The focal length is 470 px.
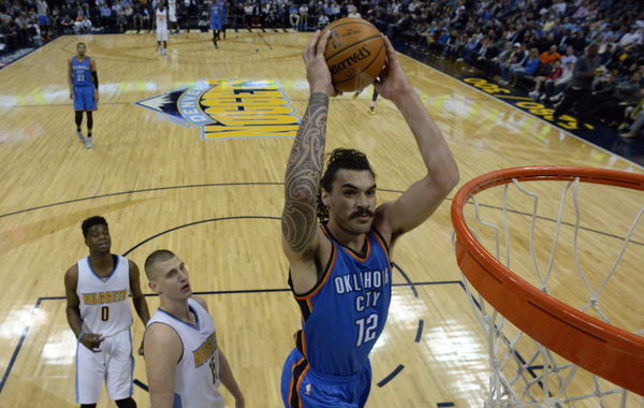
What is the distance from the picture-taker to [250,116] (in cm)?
1002

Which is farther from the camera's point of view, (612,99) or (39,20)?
(39,20)

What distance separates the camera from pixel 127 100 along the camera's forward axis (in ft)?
35.6

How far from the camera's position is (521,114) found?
11016 millimetres

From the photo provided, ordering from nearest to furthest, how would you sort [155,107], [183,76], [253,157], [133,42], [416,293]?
[416,293], [253,157], [155,107], [183,76], [133,42]

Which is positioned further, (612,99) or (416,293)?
(612,99)

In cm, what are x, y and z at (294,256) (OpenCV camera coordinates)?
(-10, 19, 169)

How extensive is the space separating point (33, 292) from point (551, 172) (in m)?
4.47

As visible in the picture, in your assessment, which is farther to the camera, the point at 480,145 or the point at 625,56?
the point at 625,56

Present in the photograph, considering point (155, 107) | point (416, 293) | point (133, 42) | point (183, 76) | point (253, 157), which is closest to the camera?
point (416, 293)

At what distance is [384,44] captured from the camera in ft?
6.36

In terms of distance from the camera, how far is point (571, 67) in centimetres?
1135

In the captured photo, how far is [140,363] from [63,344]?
2.25 ft

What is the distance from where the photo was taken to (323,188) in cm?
202

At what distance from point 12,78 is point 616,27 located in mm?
16276

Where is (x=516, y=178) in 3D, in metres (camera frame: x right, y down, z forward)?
(1.06, -0.14, 2.59)

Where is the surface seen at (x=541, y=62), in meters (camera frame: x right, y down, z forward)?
(5.98, -3.84, 12.92)

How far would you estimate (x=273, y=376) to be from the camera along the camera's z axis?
11.9 feet

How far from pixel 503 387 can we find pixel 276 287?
272 cm

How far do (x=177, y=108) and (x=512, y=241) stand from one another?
7543 millimetres

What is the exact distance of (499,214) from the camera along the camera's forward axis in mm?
6133

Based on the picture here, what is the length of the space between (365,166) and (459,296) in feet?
10.1

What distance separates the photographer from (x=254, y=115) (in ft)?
33.1
